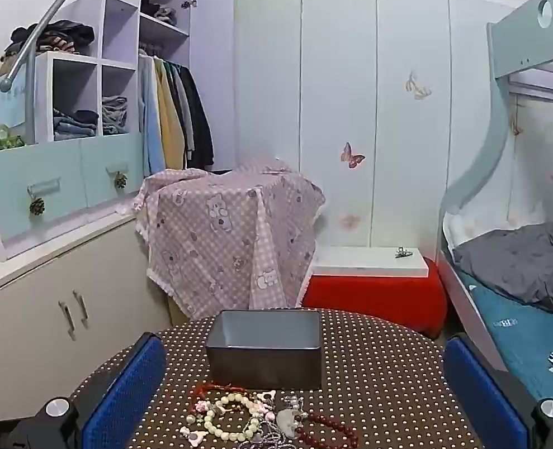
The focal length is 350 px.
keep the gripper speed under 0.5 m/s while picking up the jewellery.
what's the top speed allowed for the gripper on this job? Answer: the gripper has to stay under 0.5 m/s.
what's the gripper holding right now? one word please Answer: nothing
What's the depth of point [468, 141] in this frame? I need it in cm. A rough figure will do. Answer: About 158 cm from the camera.
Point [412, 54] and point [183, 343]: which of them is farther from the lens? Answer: Point [412, 54] lies farther out.
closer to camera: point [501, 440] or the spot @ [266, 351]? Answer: The closer one is point [501, 440].
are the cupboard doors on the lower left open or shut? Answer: shut
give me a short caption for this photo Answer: bracelets on a polka dot table in a bedroom
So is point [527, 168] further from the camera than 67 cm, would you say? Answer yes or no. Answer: yes
